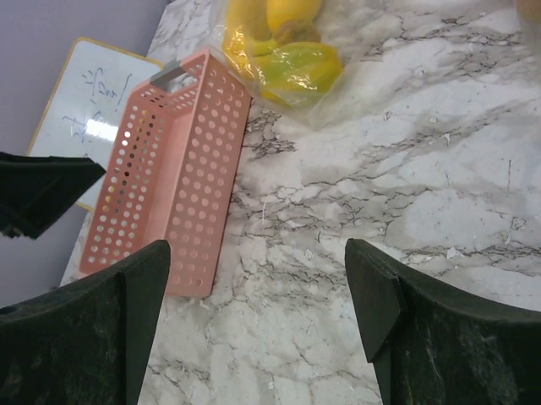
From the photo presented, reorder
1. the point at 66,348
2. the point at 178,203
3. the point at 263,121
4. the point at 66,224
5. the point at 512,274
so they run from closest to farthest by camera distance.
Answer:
the point at 66,348, the point at 512,274, the point at 178,203, the point at 263,121, the point at 66,224

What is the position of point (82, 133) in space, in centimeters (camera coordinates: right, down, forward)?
(-35.8, -13.3, 62.3)

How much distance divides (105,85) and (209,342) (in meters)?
0.519

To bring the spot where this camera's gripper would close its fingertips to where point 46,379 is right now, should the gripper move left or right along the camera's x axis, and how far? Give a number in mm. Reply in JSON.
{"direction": "left", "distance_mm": 39}

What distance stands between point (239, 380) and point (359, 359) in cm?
13.3

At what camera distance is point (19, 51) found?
63.3 cm

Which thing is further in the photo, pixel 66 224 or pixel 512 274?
pixel 66 224

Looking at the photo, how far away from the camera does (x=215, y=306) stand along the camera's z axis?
0.376m

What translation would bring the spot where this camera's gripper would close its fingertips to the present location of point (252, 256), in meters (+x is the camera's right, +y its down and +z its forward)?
(-0.014, 0.039, 0.211)

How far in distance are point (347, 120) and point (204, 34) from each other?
0.395 metres

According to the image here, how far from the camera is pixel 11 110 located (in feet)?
2.106

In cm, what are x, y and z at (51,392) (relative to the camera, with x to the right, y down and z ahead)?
(-4.7, 4.0, 7.0)

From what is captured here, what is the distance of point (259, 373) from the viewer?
31.1cm

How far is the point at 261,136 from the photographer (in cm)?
40.5

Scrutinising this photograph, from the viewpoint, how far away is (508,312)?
0.067 meters

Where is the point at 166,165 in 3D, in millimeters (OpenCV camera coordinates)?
(-174, -63, 545)

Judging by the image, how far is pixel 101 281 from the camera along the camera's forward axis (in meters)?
0.093

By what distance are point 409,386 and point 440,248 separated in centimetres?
17.6

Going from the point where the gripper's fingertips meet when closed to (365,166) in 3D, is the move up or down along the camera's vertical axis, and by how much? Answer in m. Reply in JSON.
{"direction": "up", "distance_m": 0.052}

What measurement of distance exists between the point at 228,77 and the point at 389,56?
18.3 cm

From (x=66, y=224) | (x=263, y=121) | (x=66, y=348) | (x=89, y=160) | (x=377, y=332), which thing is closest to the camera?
(x=66, y=348)

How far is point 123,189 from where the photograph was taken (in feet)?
1.664

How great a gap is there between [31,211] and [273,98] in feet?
0.814

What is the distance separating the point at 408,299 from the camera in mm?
86

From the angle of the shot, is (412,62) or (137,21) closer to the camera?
(412,62)

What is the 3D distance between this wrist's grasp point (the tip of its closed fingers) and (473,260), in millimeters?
161

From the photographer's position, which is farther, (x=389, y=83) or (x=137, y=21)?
(x=137, y=21)
